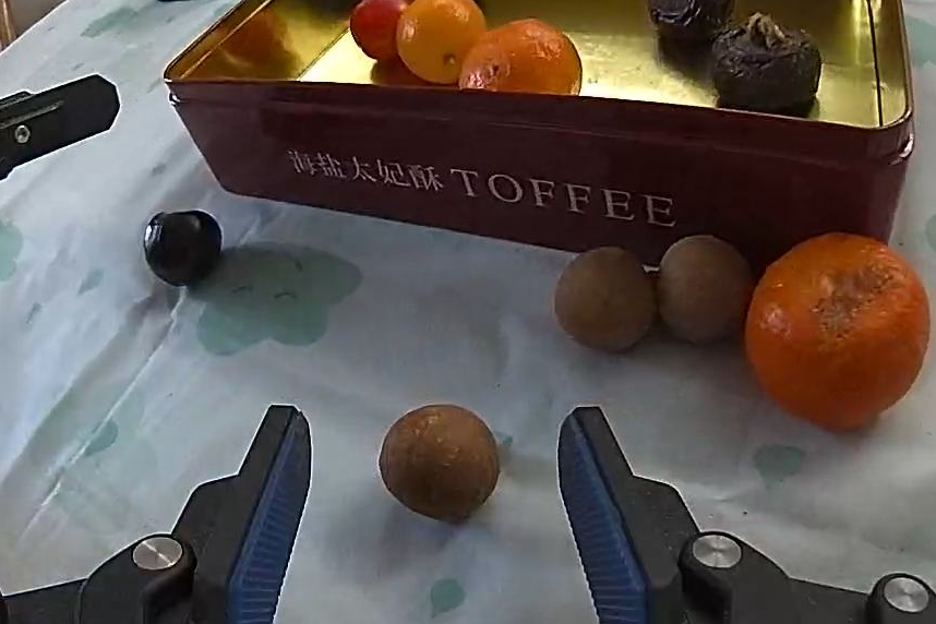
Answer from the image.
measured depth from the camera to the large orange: 11.1 cm
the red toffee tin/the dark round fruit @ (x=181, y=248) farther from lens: the dark round fruit
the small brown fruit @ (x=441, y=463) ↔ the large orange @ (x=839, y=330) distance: 8.2 cm
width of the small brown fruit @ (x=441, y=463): 2.5 cm
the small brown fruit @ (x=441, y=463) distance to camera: 12.8 cm
